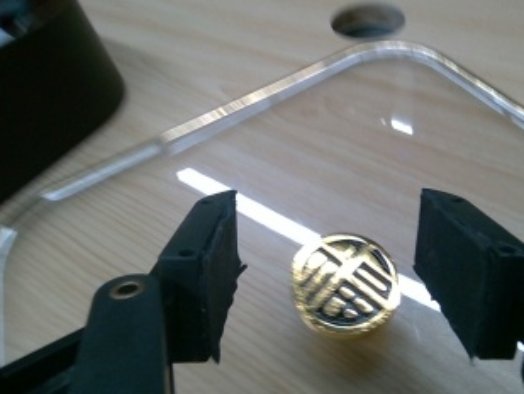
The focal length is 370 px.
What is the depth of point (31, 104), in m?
0.179
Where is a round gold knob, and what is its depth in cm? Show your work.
Position in the image: (348, 296)
Opposite edges: (293, 294), (395, 277)
Size in the image = sqrt((395 - 293)^2 + (294 - 277)^2) = 103 px
Actual size: about 3.1 cm
Distance from the camera = focal length * actual size / size in the image = 370 * 3.1 / 103 = 11.1 cm
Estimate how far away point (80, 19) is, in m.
0.191
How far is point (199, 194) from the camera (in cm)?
17.6
